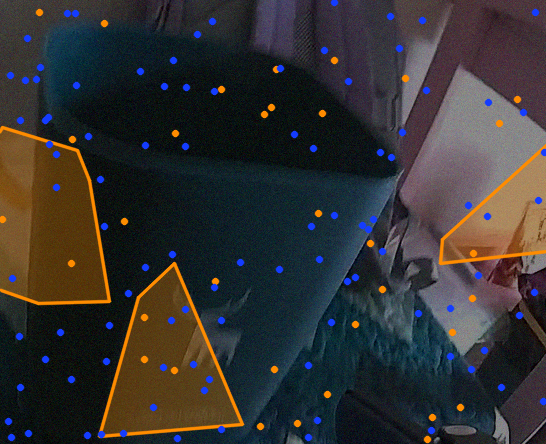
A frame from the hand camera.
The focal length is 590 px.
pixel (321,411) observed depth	21.8 inches
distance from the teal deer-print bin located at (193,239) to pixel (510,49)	25.9 inches
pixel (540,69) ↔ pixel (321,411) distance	20.8 inches
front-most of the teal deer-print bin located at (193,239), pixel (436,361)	The teal deer-print bin located at (193,239)
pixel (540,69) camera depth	28.4 inches
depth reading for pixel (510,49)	30.1 inches
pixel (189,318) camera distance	13.2 inches
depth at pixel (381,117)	27.6 inches
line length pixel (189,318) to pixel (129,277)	1.9 inches
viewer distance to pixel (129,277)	12.0 inches
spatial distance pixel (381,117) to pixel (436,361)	11.7 inches
